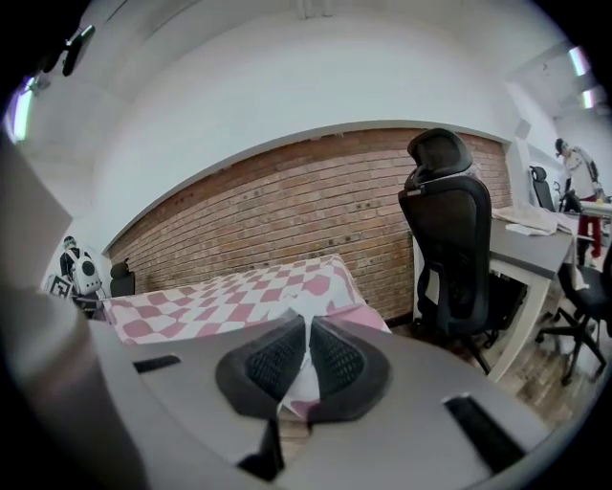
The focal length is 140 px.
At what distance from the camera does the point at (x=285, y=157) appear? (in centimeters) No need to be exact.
Roughly 80 cm from the viewpoint.
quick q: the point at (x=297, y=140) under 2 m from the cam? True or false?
True
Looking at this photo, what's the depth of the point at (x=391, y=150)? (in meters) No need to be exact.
That's 0.75 m.
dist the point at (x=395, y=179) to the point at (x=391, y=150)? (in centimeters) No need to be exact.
About 19 cm, straight-line.
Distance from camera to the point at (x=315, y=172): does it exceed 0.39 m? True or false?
True
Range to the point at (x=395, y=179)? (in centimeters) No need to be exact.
Looks like 79 cm.
